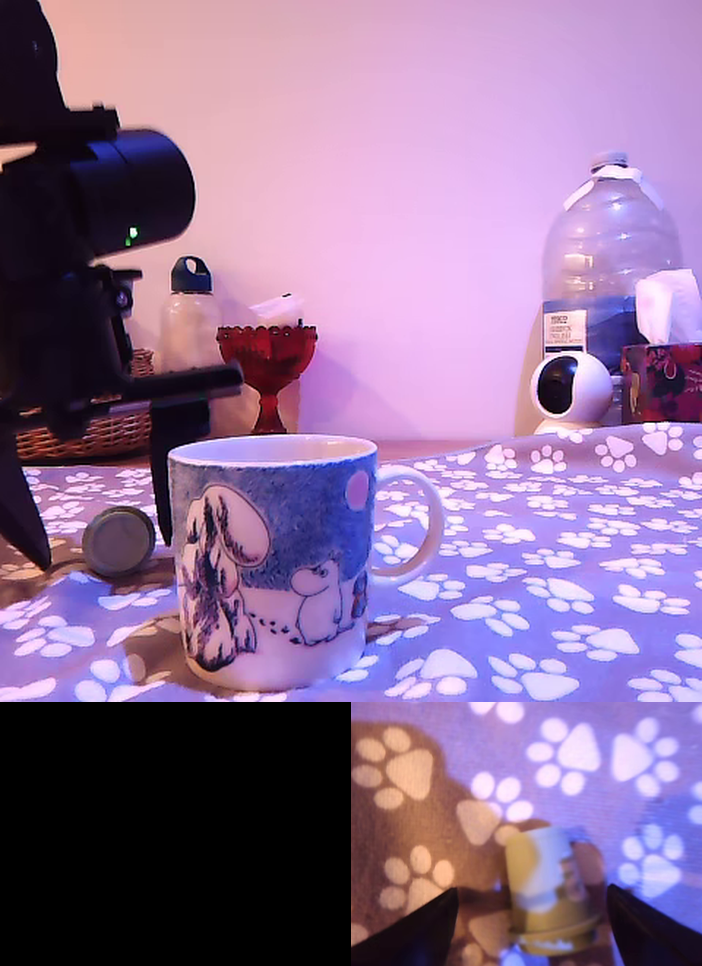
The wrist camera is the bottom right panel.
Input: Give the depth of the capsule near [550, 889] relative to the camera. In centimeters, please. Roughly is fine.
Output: around 12 cm
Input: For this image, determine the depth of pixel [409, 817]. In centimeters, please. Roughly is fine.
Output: around 13 cm
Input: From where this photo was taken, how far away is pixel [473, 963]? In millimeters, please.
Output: around 138 mm
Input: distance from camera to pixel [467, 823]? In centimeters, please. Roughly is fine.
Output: around 14 cm
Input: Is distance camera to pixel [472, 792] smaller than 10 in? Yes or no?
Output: yes
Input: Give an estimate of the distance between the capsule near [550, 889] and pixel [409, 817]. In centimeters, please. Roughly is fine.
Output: around 7 cm
